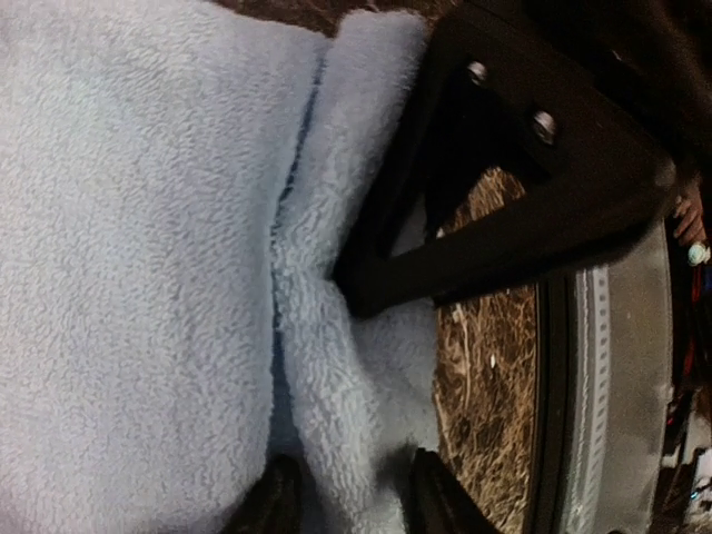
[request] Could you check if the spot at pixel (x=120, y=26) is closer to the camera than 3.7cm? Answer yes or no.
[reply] no
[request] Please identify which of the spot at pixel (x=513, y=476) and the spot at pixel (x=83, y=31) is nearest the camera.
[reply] the spot at pixel (x=83, y=31)
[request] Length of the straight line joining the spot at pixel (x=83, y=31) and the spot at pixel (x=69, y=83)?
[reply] It comes to 1.6cm.
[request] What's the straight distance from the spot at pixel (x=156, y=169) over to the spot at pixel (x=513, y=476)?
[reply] 19.9cm or so.
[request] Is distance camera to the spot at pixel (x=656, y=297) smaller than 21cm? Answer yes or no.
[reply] no
